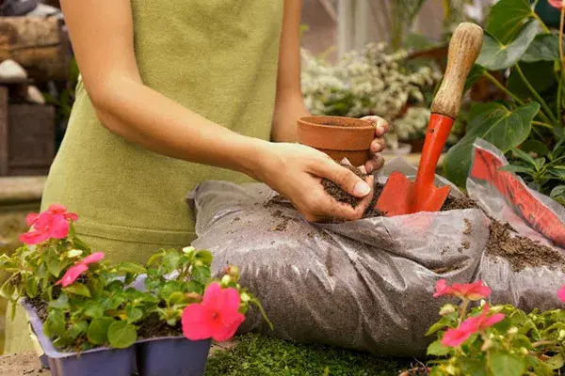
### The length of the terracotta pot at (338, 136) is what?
10 cm

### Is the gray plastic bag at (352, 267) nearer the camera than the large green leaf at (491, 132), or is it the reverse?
the gray plastic bag

